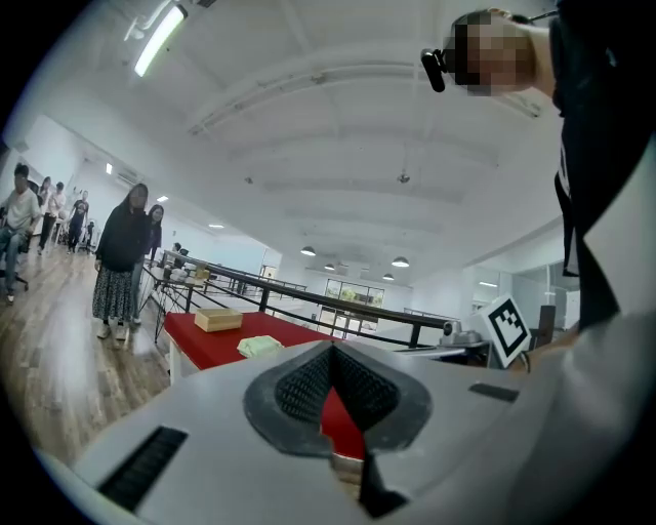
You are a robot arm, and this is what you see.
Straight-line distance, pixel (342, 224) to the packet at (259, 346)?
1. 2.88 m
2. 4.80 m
2
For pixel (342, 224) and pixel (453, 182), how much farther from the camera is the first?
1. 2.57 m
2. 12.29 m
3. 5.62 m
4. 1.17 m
1
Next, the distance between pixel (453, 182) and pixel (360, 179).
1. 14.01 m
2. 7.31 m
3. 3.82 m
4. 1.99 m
4
